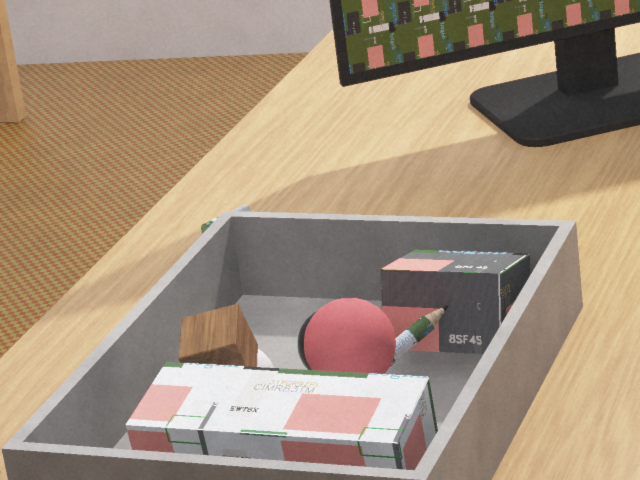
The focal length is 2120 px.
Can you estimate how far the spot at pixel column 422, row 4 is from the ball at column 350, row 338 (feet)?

1.9 feet

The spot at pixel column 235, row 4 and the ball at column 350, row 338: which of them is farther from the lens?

the spot at pixel column 235, row 4

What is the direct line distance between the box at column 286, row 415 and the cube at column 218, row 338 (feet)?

0.3 feet

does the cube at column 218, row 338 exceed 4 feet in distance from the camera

yes

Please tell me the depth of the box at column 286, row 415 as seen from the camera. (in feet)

4.7 feet

